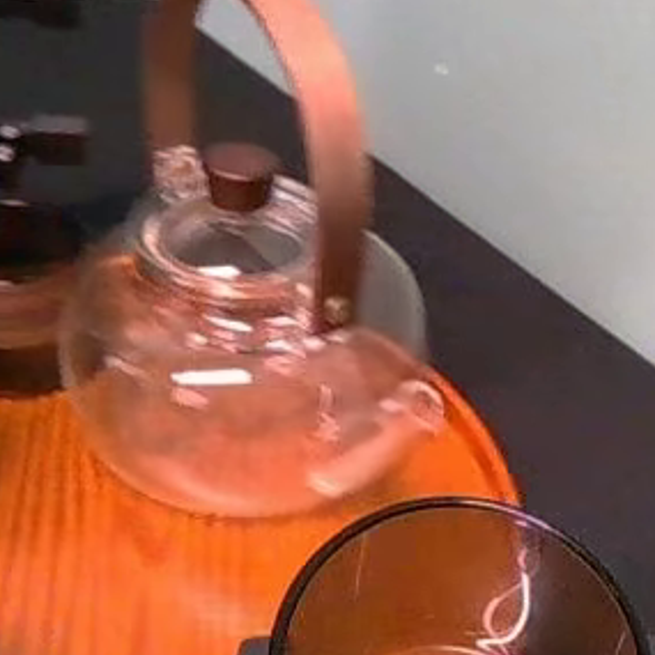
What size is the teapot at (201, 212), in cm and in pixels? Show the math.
Actual size ≈ 18.1 cm
Edges: (147, 39), (296, 510)
Size in pixels = sqrt((296 - 147)^2 + (510 - 39)^2) = 494 px
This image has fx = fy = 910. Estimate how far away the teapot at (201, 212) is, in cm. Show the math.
Distance from the camera = focal length * actual size / size in pixels = 910 * 18.1 / 494 = 33.3 cm
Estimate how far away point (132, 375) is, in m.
0.319
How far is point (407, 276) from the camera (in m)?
0.363
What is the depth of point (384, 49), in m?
0.579
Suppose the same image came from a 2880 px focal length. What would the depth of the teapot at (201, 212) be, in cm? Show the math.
Distance from the camera = focal length * actual size / size in pixels = 2880 * 18.1 / 494 = 105.5 cm
